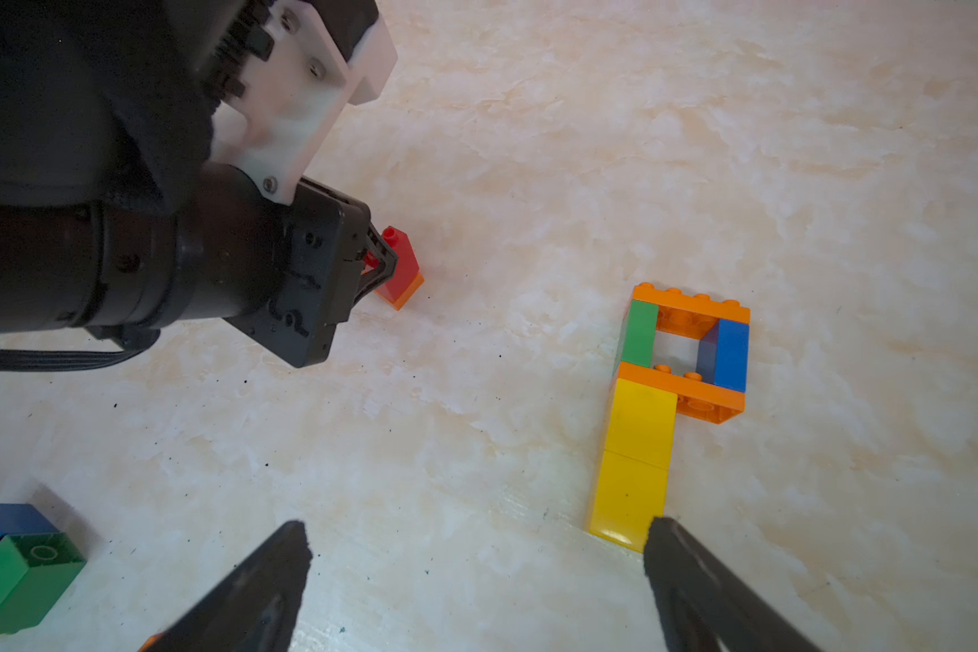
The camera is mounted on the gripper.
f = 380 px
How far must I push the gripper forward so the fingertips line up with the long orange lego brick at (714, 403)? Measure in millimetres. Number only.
102
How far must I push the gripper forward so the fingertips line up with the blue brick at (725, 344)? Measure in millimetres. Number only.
125
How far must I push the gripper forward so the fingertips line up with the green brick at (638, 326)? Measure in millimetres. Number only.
142
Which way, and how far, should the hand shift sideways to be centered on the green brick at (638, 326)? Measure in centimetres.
right by 9.7
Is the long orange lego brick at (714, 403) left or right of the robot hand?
right
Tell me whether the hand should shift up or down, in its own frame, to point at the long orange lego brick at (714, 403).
down
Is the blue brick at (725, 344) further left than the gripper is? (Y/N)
N
